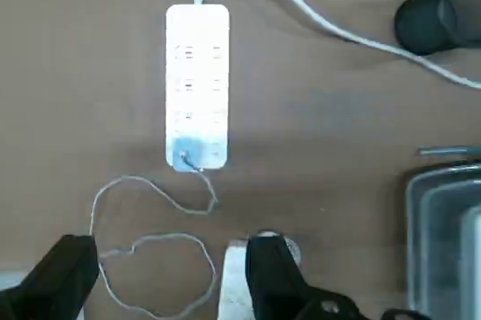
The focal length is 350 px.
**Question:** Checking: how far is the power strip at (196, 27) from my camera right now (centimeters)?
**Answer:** about 44.6 centimeters

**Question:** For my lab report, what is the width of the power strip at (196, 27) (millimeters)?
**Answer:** about 79 millimeters

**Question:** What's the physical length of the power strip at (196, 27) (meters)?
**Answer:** about 0.210 meters

